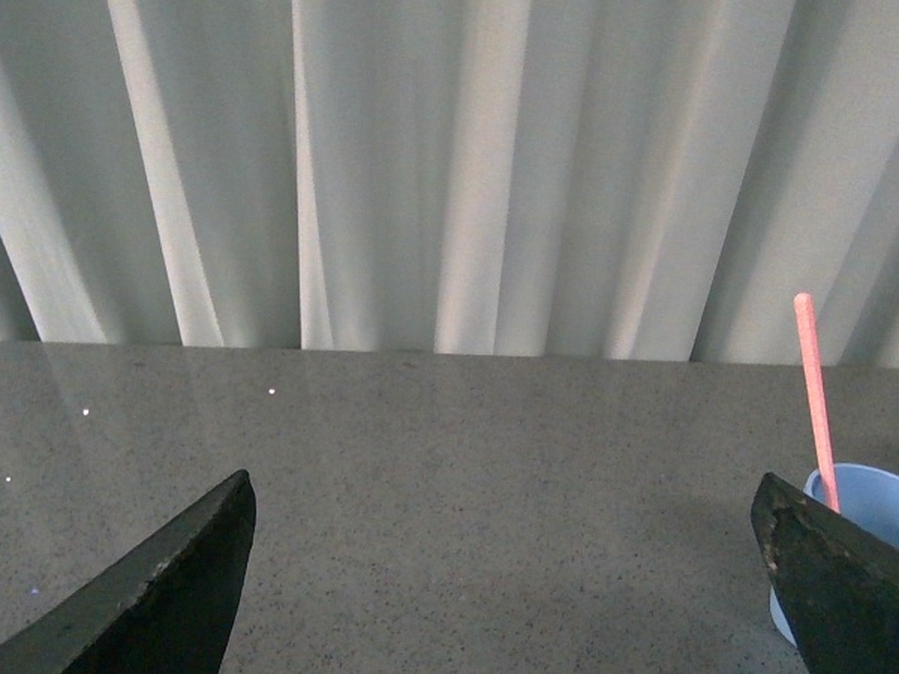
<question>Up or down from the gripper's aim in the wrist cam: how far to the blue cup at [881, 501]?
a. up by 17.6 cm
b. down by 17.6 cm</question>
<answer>b</answer>
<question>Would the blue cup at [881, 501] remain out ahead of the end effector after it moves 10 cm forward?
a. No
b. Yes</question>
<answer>b</answer>
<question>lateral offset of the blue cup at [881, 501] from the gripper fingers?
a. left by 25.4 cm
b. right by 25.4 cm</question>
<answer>b</answer>
